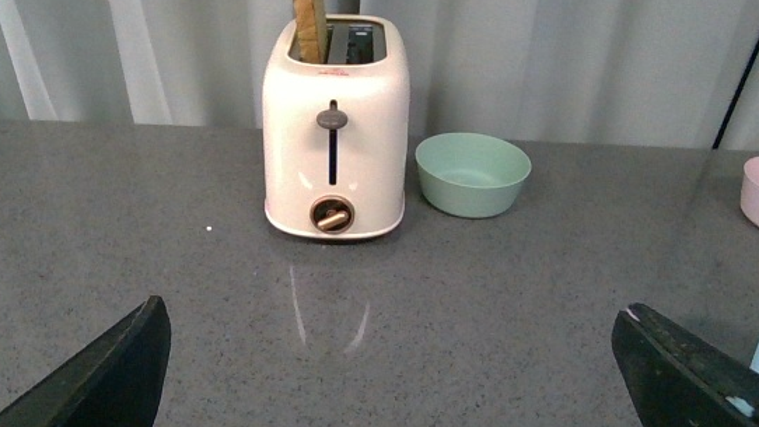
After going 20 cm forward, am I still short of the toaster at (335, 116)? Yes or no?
Yes
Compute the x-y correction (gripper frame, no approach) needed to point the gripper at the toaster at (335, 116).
Left: 0.9 cm, then down: 9.2 cm
